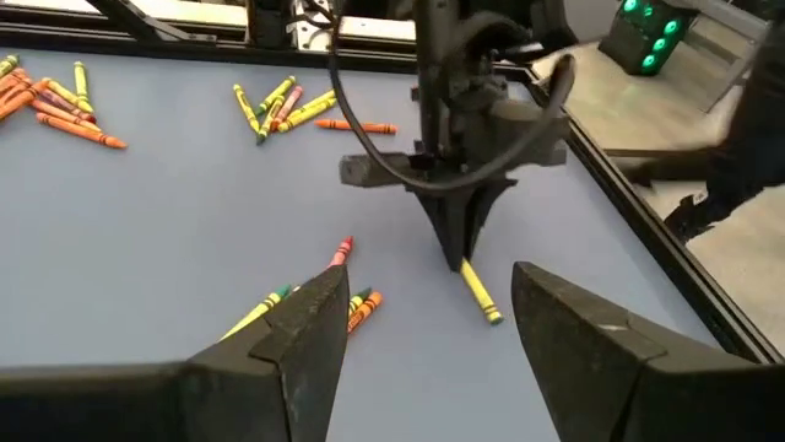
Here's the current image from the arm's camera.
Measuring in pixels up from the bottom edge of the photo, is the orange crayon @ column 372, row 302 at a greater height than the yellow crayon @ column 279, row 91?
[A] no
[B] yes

[A]

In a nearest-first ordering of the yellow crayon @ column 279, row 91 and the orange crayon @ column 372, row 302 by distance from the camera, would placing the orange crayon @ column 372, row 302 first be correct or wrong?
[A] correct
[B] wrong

[A]

